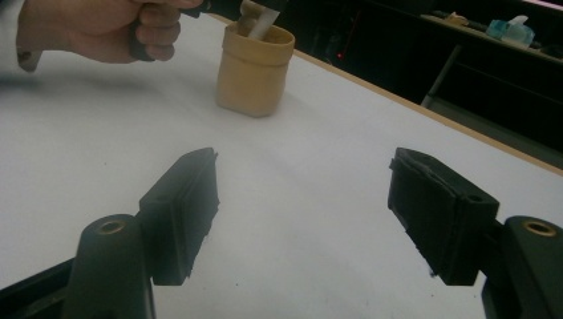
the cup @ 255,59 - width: 6.4 cm
